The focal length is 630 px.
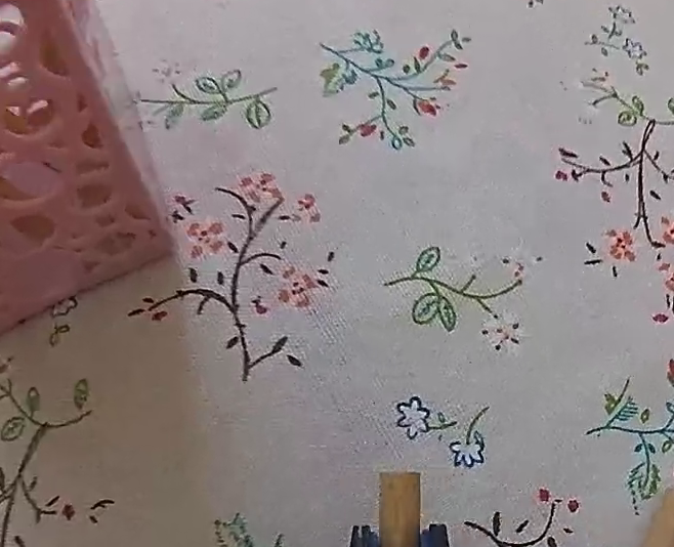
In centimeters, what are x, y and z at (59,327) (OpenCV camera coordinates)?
(-7.4, 1.2, 15.6)

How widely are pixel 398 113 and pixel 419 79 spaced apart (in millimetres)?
15

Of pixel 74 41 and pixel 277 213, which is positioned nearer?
pixel 74 41

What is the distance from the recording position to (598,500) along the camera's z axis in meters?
0.139

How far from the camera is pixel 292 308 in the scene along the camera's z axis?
15.8 cm

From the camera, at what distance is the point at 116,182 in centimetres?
12.7

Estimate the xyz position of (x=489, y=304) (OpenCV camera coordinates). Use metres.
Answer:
(0.039, 0.008, 0.159)

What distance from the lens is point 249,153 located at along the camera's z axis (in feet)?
0.579

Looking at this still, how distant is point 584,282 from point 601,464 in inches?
1.96

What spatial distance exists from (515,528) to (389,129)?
114 mm

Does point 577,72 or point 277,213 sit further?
point 577,72

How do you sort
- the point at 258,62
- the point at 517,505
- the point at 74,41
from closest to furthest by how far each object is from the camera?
the point at 74,41, the point at 517,505, the point at 258,62

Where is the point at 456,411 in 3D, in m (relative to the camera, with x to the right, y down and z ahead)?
(0.029, 0.033, 0.148)

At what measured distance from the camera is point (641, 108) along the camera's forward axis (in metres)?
0.189

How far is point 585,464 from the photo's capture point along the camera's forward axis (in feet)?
0.468

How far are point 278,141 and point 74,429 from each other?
0.095m

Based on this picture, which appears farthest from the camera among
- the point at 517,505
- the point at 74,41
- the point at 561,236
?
the point at 561,236

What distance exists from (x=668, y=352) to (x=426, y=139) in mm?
91

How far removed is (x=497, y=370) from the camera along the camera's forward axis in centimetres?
15.2

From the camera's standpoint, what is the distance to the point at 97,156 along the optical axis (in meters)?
0.117

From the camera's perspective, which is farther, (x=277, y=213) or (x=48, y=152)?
(x=277, y=213)

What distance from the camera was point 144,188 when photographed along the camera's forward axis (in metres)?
0.134

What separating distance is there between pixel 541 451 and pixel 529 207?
0.223 ft
